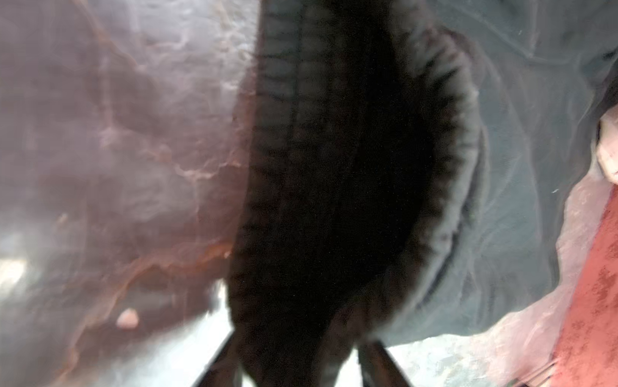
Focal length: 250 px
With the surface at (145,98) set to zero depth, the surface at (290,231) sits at 35 mm.
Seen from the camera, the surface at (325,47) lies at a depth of 105 mm.
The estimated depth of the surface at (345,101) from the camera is 113 mm.
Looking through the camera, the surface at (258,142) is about 101 mm away.
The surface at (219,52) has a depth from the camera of 87 mm.
